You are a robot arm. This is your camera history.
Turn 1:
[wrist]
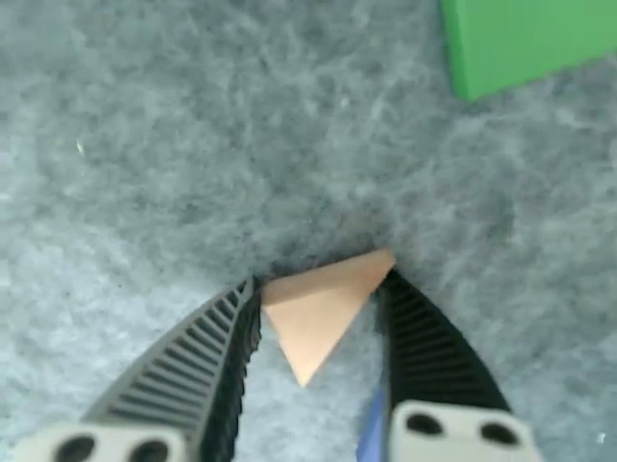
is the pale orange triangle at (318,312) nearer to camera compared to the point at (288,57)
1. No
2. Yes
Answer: 1
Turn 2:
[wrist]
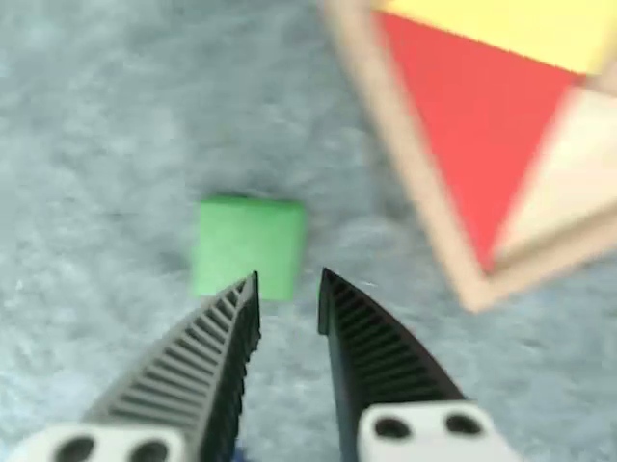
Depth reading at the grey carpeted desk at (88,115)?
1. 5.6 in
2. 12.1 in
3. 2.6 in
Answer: 1
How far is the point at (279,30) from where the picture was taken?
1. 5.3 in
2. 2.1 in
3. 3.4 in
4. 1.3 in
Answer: 1
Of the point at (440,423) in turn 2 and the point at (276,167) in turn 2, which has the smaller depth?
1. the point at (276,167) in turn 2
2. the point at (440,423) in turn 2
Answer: 2
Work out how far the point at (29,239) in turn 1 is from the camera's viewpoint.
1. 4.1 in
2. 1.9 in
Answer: 1
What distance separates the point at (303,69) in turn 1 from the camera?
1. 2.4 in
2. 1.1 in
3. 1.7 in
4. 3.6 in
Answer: 4
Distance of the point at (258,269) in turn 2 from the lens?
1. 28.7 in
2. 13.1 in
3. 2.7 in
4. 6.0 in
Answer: 4
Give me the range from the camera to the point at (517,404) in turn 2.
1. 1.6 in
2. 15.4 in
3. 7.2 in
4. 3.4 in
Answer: 3
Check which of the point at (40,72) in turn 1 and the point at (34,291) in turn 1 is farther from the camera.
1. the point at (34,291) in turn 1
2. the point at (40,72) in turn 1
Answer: 1
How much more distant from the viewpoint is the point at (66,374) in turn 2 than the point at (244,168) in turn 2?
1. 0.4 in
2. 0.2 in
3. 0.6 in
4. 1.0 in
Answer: 4
